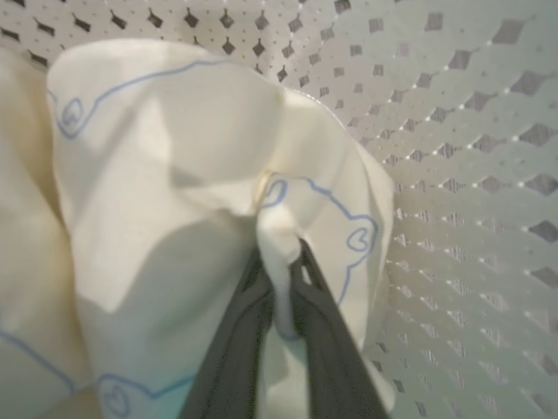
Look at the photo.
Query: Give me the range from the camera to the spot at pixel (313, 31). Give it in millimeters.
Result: Around 167mm.
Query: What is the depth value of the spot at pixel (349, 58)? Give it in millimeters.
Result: Around 174mm.
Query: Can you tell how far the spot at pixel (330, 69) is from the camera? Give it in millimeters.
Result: Around 176mm.
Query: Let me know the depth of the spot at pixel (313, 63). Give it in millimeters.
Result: Around 174mm.
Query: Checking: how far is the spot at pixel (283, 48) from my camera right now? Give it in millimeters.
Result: Around 169mm.
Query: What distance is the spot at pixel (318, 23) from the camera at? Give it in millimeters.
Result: Around 166mm.
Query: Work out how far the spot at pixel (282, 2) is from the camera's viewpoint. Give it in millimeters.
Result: Around 157mm.
